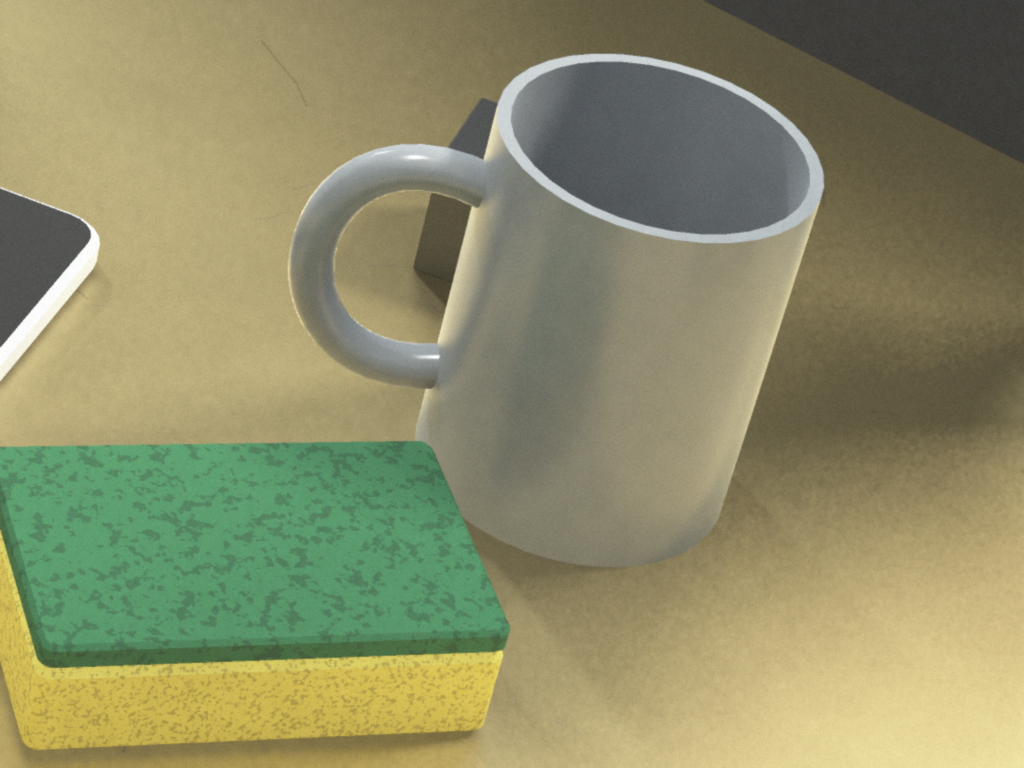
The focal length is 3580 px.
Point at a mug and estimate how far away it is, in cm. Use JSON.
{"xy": [585, 306], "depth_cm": 74.1}
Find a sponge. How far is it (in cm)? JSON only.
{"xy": [239, 594], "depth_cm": 70.1}
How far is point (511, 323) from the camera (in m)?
0.753
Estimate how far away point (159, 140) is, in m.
0.877
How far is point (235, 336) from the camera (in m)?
0.818
